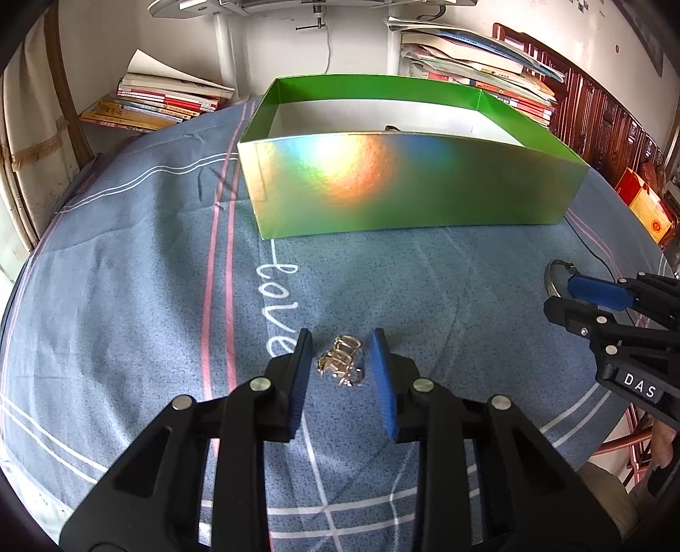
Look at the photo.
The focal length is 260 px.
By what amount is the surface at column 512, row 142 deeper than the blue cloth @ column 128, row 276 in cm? 7.8 centimeters
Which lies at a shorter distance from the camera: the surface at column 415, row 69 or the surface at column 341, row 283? the surface at column 341, row 283
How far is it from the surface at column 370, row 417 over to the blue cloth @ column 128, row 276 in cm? 19.6 centimeters
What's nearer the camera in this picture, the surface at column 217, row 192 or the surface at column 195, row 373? the surface at column 195, row 373
